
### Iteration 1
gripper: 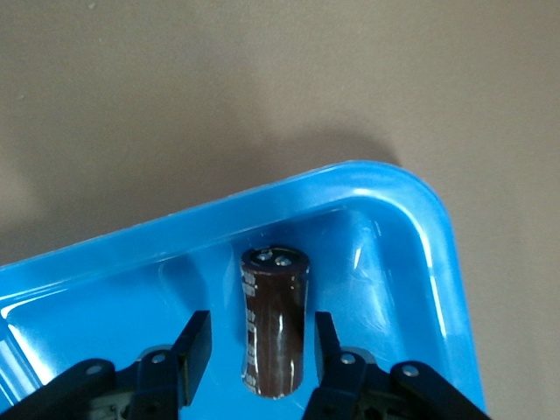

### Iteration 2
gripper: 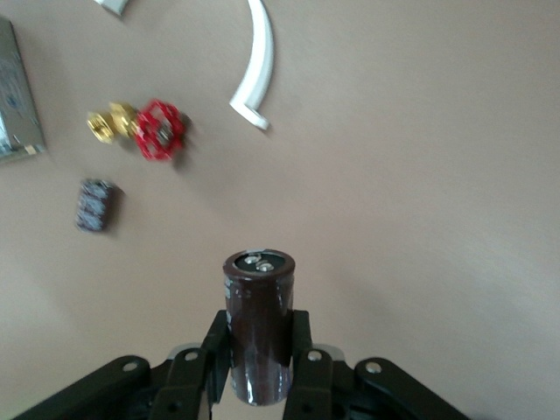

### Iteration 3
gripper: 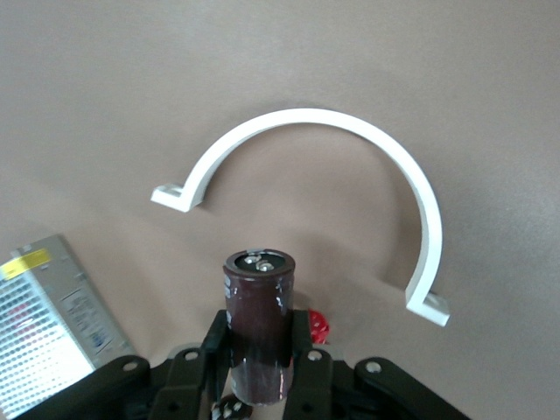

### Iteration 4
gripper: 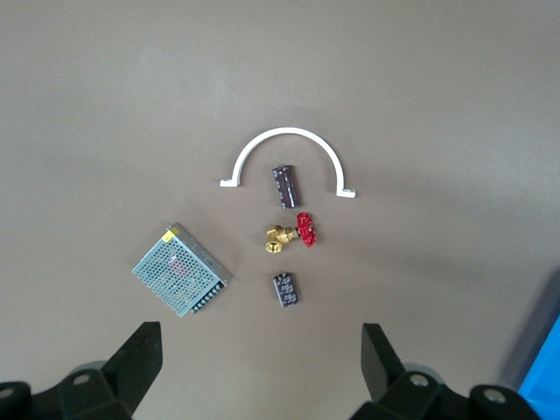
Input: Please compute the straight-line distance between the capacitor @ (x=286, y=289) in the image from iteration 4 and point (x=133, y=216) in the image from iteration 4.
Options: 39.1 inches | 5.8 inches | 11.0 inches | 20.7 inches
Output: 11.0 inches
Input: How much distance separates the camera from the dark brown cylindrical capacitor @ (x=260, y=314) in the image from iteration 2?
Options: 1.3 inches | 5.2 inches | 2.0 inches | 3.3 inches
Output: 5.2 inches
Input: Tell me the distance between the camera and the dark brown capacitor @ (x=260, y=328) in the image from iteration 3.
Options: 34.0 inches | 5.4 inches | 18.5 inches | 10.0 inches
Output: 5.4 inches
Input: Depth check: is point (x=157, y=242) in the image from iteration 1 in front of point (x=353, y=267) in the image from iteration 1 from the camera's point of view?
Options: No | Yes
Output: Yes
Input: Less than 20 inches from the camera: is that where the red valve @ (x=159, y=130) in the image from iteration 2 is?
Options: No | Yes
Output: Yes
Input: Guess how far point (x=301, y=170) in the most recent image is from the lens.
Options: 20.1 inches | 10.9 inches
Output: 20.1 inches
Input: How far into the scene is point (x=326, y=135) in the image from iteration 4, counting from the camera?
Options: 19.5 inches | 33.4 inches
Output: 19.5 inches
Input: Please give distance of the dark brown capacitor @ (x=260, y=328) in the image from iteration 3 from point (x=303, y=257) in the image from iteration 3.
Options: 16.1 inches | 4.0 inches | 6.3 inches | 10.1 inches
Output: 4.0 inches
